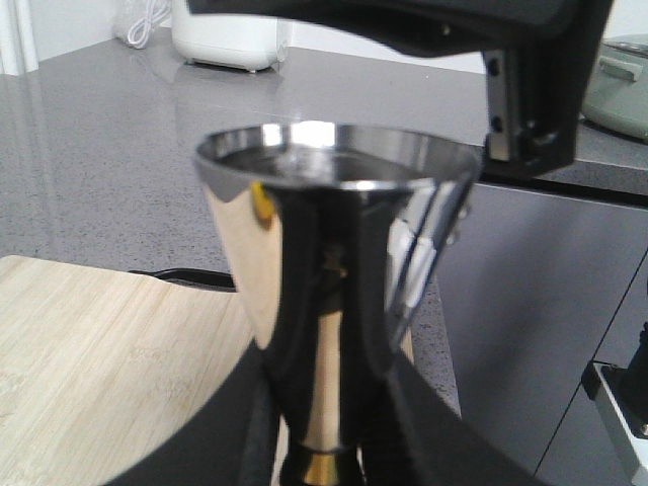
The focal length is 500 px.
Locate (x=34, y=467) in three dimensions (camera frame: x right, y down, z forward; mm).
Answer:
(-124, 104, 215)

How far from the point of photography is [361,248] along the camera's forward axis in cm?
6.6

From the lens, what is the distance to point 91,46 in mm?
977

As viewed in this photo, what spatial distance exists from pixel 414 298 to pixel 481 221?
759mm

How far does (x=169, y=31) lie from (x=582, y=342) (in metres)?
1.07

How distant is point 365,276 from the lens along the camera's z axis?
0.07 m

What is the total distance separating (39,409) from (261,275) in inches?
8.82

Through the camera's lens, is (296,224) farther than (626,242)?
No

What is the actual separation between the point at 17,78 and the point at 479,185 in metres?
0.71

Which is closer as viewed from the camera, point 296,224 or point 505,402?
point 296,224

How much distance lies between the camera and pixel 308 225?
6.4 cm

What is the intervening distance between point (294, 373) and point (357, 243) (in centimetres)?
2.8

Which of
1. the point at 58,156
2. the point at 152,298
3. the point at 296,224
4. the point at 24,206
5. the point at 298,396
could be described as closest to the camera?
the point at 296,224

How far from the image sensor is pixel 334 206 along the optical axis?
62 millimetres

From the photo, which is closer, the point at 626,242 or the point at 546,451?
the point at 626,242

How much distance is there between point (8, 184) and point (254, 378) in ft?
1.56

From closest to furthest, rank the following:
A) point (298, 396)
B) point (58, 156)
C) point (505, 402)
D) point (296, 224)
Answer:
point (296, 224)
point (298, 396)
point (58, 156)
point (505, 402)

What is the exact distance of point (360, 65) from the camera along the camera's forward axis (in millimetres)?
1159

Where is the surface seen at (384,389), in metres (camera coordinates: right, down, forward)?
(0.010, 0.029, 0.086)

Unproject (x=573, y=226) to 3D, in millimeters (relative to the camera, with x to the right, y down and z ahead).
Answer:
(387, 6, 782)

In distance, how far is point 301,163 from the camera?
0.10 metres

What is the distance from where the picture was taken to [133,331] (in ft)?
0.96

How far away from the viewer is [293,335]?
76 millimetres
